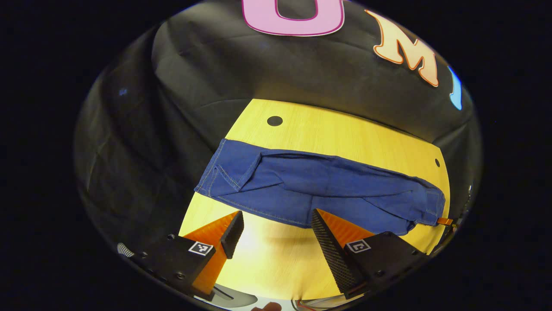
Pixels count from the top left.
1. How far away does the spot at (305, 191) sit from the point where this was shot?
Somewhere near 26.0 cm.
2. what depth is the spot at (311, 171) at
28.0 cm or so.
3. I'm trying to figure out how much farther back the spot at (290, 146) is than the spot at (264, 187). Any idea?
The spot at (290, 146) is farther by 4.9 cm.
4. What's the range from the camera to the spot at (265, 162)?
Roughly 29.2 cm from the viewpoint.
